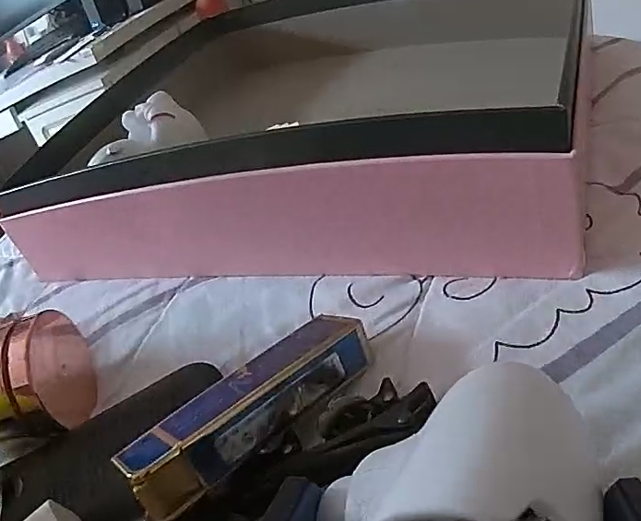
Measured from the camera, pixel [327, 46] is 0.39 m away.
With pixel [366, 325] set to zero depth, pixel [558, 34] sits at 0.14 m.
The camera sees pixel [53, 89] at a depth of 1.05 m.
The vector from pixel [207, 175] to pixel [366, 325] has a length of 0.08 m.
As for pixel [173, 205] and pixel [580, 218], the farther away is pixel [173, 205].
From where the picture was taken, pixel [207, 175] is about 0.20 m away.
